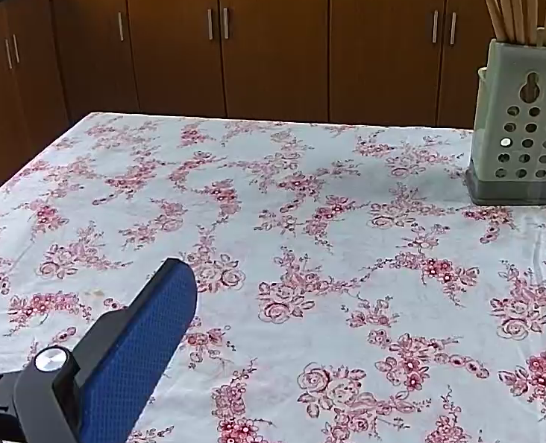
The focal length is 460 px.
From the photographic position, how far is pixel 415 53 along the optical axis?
1.366 m

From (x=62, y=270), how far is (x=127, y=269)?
2.15 inches

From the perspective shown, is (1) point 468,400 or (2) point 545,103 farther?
(2) point 545,103

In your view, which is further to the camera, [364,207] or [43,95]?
[43,95]

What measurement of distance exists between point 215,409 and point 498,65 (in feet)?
0.954

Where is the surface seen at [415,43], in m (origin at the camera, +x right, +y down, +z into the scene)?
(0.450, -0.570, 1.346)

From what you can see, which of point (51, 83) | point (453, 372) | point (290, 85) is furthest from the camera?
point (51, 83)

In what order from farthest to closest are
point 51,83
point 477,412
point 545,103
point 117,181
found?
point 51,83, point 117,181, point 545,103, point 477,412

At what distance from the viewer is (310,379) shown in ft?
0.802

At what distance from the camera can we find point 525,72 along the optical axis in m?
0.282

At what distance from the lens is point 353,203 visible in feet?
1.247

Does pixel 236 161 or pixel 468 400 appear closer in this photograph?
pixel 468 400

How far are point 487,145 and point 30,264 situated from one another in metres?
0.377

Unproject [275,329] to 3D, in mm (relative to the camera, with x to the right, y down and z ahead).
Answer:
(-1, 66, 277)

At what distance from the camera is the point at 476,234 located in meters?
0.330

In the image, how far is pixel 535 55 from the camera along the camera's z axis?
0.888 feet

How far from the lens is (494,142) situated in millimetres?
326

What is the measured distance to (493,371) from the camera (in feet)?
0.748

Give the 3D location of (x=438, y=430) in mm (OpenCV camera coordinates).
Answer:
(75, 110, 206)

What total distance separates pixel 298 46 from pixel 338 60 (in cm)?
14.1

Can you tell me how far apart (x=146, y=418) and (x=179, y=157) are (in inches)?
11.39

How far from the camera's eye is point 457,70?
1364 mm

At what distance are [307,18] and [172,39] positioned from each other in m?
0.500
